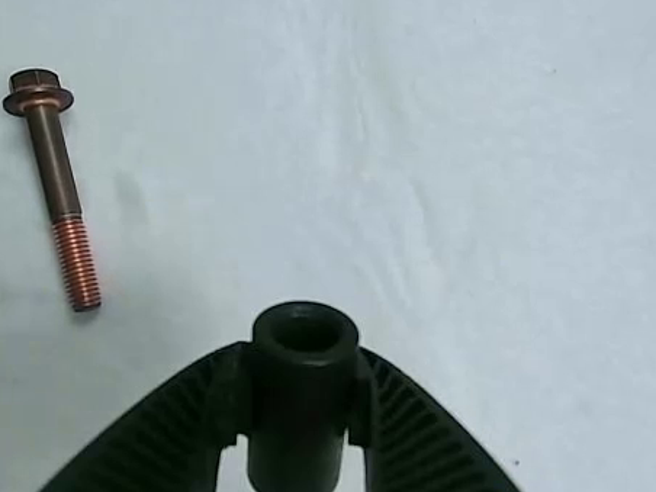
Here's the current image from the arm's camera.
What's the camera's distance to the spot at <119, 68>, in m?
Around 0.203 meters.
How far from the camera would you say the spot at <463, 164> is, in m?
Around 0.199 meters.
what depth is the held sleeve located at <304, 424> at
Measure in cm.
Around 12.3 centimeters.
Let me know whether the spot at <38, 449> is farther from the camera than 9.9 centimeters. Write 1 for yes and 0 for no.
1
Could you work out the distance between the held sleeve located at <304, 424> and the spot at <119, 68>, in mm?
Around 134 millimeters.
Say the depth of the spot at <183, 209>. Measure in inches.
Around 7.8 inches.
